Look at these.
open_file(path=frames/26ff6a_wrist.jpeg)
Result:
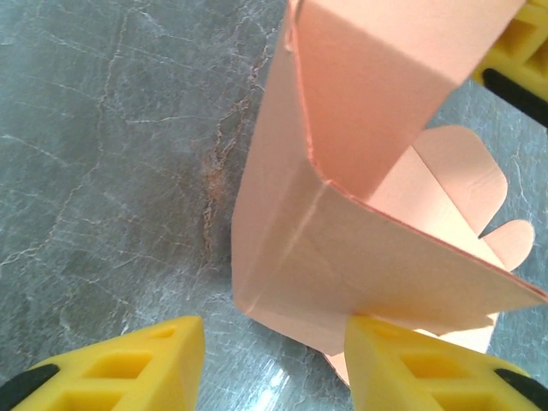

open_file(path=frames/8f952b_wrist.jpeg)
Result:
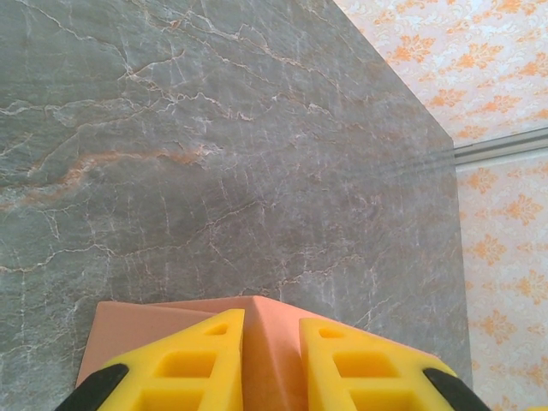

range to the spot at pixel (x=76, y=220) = 159 mm
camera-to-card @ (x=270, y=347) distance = 85 mm
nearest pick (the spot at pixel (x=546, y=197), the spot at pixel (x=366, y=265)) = the spot at pixel (x=366, y=265)
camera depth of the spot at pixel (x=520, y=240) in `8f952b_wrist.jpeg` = 608 mm
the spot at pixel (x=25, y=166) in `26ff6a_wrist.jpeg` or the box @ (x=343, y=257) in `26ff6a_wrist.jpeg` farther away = the spot at pixel (x=25, y=166) in `26ff6a_wrist.jpeg`
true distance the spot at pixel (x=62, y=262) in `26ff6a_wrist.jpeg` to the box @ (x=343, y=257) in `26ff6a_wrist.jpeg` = 103 mm
